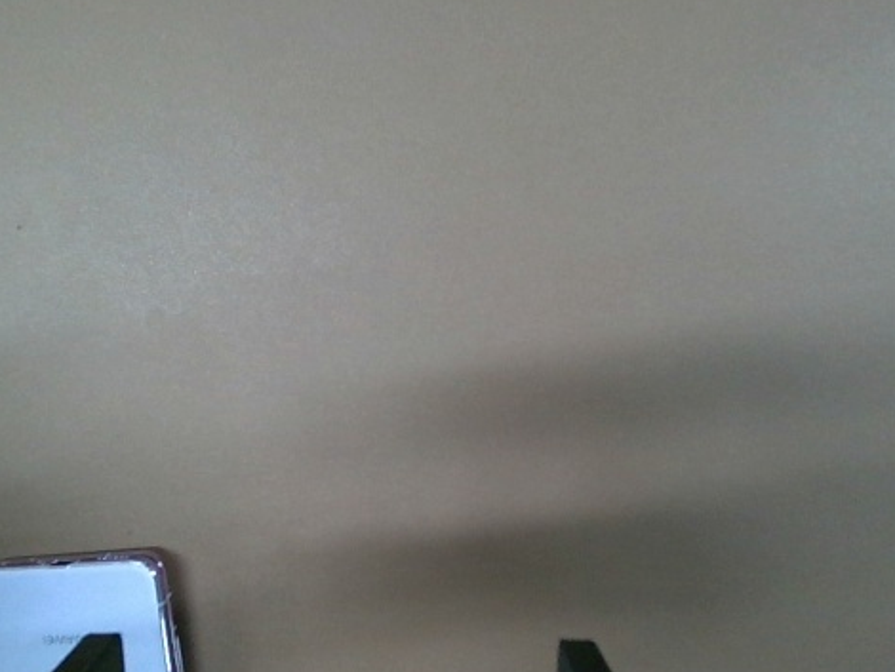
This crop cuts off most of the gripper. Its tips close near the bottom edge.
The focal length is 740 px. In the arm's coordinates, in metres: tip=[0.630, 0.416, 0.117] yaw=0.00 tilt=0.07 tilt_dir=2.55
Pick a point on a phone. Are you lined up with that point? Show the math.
Phone: at (39, 604)
Spot straight below the gripper: (385, 521)
Gap right in the image ≈ -0.130 m
Gap up in the image ≈ -0.028 m
Image right, in the arm's axes = (cos(yaw), sin(yaw)) = (cos(0.00), sin(0.00)) = (1.000, 0.000)
Image up, in the arm's axes = (-sin(yaw), cos(yaw)) = (0.000, 1.000)
Move = gap right × image right + gap up × image up = -0.130 × (1.000, 0.000) + (-0.028) × (0.000, 1.000) = (-0.130, -0.028) m
Target = tip + move = (0.630, 0.416) + (-0.130, -0.028) = (0.500, 0.388) m
Distance to move = √((-0.130)² + (-0.028)²) = 0.133 m
Lined up (within 0.02 m)? 0.133 ≥ 0.02, so no
